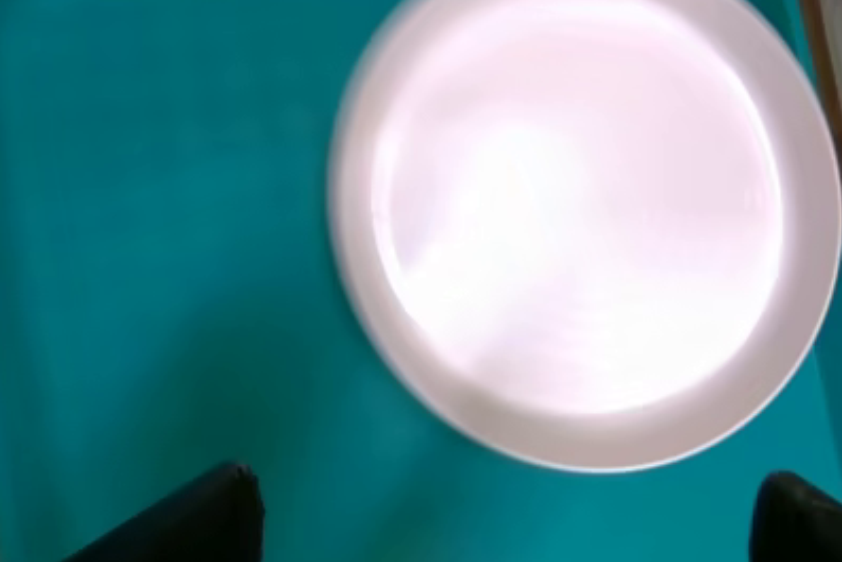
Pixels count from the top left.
Looking at the image, how far left or right of the fingertips is the round white plate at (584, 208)?
Answer:
To be in line with the round white plate, the fingertips should slide 28 mm right.
How far do the arm's fingertips sit from the teal tray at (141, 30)?
Answer:
From the end effector fingertips to the teal tray it is 214 mm.
How far does the hand have to reach forward to get level with the round white plate?
Answer:
The gripper's remaining advance to be level with the round white plate is 165 mm.
